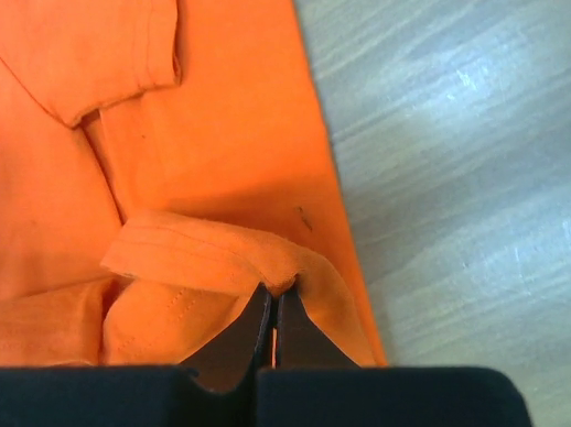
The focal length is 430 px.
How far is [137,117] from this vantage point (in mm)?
212

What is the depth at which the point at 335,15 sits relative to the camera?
0.191m

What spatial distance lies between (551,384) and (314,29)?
0.197 meters

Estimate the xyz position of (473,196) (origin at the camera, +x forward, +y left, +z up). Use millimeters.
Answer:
(190, -83, 8)

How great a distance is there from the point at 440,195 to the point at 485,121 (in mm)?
36

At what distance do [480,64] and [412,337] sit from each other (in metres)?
0.127

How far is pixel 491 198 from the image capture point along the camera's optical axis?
0.189m

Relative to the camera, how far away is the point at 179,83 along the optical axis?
20.3 centimetres

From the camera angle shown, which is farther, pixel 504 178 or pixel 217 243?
pixel 504 178

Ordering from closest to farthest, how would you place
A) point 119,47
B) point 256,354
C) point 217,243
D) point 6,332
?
point 256,354 < point 217,243 < point 6,332 < point 119,47

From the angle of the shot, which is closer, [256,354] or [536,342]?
[256,354]

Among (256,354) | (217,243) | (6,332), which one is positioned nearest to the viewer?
(256,354)

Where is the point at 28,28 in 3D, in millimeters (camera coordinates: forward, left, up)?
(219, 127, 92)

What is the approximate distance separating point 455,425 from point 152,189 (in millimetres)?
204

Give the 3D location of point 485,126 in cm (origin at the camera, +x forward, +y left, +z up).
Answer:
(18.4, -8.6, 3.7)

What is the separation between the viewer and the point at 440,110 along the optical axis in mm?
188

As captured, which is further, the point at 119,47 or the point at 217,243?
the point at 119,47

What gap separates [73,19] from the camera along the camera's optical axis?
212 millimetres

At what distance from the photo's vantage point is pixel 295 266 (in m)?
0.145

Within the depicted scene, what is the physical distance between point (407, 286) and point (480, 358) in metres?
0.049

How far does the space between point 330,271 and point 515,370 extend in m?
0.113

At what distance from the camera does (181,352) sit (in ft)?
0.573

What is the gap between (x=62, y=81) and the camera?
212 mm
